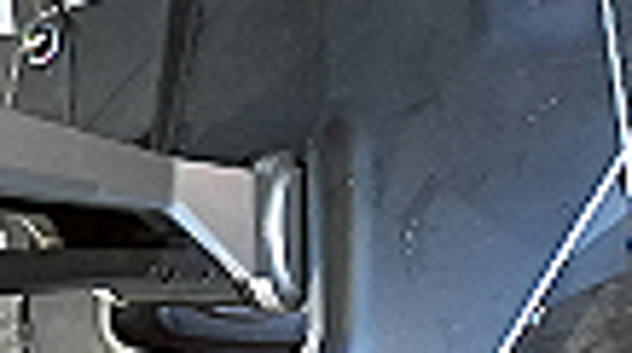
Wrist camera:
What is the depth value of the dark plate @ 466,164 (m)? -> 0.411 metres
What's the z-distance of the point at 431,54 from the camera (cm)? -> 44.4 centimetres
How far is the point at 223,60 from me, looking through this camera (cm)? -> 55.9 centimetres
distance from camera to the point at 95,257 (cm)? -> 24.3 centimetres
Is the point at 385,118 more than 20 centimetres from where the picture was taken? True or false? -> True
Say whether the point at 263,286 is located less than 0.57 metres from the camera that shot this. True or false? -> True
